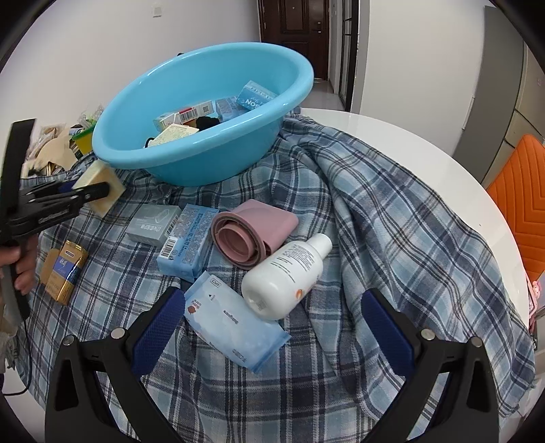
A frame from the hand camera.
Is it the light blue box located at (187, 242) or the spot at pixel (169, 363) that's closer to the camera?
the spot at pixel (169, 363)
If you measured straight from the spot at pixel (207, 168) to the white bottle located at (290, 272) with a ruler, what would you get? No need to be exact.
152 millimetres
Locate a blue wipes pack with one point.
(228, 320)
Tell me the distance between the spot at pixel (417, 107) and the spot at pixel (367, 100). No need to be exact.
402 millimetres
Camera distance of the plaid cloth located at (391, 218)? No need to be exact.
198 millimetres
